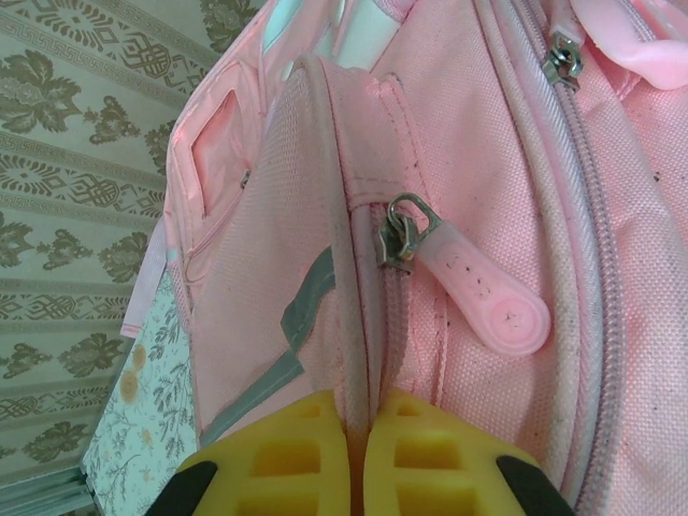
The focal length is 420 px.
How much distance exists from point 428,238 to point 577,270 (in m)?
0.03

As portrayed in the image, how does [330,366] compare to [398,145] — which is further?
[398,145]

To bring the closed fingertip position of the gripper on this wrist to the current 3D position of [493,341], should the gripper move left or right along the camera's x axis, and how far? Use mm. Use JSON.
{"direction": "right", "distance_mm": 27}

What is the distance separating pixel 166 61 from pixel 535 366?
0.43m

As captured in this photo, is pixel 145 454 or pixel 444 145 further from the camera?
pixel 145 454

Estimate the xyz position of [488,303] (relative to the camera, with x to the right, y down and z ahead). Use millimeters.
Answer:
(29, 9, 85)

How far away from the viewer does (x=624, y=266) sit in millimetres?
90

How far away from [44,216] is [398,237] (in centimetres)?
43.4

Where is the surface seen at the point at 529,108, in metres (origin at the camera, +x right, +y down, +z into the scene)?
(0.044, -0.036, 0.100)

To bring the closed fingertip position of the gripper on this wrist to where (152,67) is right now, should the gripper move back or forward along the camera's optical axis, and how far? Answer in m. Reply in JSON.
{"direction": "forward", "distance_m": 0.299}

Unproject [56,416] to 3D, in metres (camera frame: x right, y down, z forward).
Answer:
(-0.370, 0.200, 0.526)

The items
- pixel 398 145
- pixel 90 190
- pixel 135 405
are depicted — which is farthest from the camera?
pixel 135 405

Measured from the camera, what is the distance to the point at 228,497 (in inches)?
2.19

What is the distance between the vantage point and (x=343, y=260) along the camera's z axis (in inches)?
3.17

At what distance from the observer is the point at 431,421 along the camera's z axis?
74mm

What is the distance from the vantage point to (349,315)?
3.01 inches

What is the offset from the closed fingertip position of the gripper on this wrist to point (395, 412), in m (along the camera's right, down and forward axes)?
(0.007, -0.005, -0.014)

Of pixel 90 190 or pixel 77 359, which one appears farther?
pixel 77 359

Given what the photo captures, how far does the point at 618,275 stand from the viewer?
0.09 metres

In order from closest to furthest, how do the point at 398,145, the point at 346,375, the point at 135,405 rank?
1. the point at 346,375
2. the point at 398,145
3. the point at 135,405

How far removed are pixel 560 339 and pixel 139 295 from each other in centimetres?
51.2

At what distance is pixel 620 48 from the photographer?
9.9 cm

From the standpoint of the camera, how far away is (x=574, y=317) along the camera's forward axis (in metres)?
0.08

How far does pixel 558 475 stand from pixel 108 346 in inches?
22.30

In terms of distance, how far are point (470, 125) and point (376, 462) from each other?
8.4 centimetres

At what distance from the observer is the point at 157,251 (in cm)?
48.7

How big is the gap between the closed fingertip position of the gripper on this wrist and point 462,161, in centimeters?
6.6
